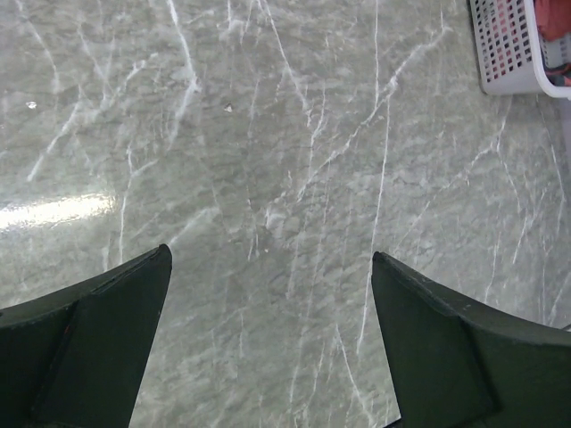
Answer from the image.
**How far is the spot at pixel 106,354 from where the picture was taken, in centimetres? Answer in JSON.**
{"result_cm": 9.7}

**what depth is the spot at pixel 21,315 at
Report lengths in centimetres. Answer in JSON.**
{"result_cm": 7.6}

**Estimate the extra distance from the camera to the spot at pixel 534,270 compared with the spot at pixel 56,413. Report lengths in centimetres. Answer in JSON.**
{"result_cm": 48.7}

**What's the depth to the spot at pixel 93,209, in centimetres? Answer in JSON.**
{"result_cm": 31.9}

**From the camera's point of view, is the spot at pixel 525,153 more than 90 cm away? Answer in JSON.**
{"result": false}

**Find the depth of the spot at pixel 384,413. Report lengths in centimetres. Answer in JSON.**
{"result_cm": 43.8}

